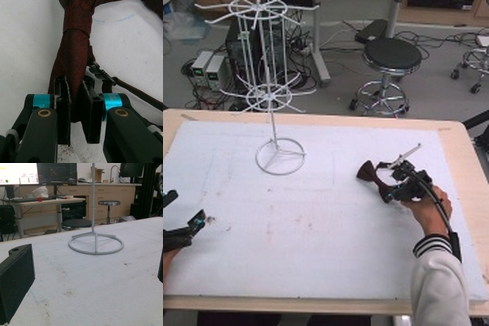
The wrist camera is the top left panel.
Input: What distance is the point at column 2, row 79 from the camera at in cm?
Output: 11.4
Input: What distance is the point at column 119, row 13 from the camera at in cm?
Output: 13.8
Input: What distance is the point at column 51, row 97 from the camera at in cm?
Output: 8.1
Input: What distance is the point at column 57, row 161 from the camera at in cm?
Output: 11.2
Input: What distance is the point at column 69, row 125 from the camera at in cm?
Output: 7.7
